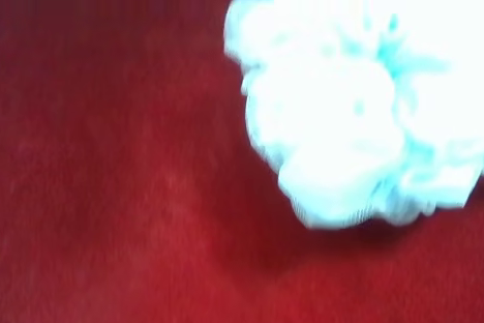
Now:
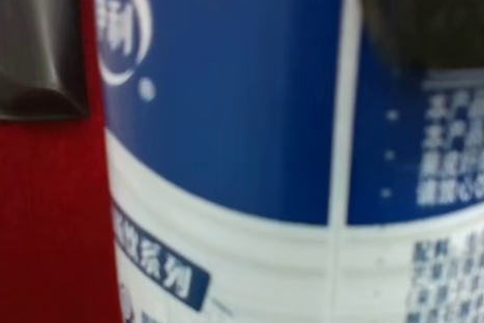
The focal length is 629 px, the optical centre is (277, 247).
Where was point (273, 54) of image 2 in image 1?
out of view
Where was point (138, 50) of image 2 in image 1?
out of view
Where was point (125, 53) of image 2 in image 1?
out of view
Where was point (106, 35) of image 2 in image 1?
out of view
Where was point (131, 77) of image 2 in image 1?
out of view
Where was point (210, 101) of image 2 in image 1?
out of view
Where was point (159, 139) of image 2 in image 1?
out of view
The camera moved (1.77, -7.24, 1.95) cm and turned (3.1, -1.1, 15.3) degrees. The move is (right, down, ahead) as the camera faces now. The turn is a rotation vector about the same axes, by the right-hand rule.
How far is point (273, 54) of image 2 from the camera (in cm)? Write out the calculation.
Match in image 1: out of view, so can't triangulate
Depth by eye: about 5.3 cm
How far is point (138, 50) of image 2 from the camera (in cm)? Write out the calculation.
Match in image 1: out of view, so can't triangulate
Depth by eye: about 6.0 cm
